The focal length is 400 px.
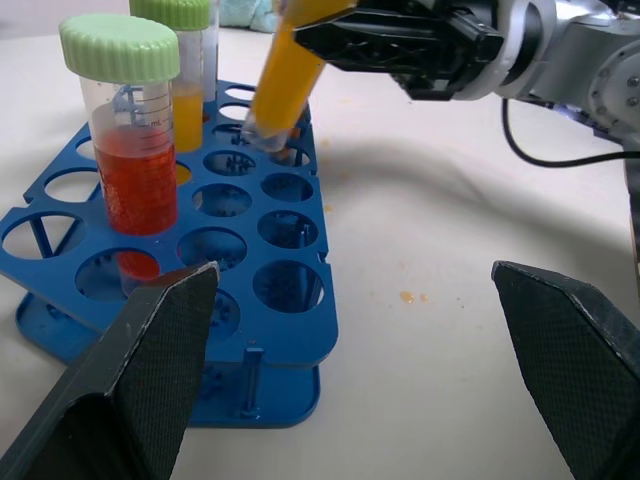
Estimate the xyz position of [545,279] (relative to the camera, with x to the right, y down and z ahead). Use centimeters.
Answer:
(4.6, 0.8, 8.0)

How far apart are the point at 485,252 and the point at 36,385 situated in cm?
26.0

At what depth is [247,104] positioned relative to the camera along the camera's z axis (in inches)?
10.93

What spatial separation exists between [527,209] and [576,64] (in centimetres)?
13.2

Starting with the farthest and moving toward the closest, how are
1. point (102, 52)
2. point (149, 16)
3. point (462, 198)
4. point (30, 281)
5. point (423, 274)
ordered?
point (462, 198) > point (423, 274) > point (149, 16) > point (30, 281) > point (102, 52)

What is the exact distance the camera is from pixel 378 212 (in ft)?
0.936

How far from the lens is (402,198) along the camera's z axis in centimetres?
30.6

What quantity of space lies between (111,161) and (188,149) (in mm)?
79

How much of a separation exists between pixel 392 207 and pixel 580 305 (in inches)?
8.93

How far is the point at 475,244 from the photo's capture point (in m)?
0.278

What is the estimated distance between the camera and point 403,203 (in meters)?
0.301

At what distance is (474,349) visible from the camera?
0.205 meters

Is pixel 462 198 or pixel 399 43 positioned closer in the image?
pixel 399 43

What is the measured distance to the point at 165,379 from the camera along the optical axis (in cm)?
7.0

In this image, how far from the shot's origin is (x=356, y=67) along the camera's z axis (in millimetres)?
193

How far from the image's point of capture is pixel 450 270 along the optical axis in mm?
251

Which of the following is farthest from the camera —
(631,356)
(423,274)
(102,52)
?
(423,274)

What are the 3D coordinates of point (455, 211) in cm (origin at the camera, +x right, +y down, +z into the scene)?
(10.6, -2.4, 30.8)

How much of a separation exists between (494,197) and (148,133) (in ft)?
0.956

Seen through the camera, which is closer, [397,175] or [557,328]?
[557,328]

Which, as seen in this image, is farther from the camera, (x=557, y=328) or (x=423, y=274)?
(x=423, y=274)

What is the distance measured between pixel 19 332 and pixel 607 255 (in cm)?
37.8

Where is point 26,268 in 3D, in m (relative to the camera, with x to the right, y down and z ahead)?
(-0.103, 0.009, 0.137)
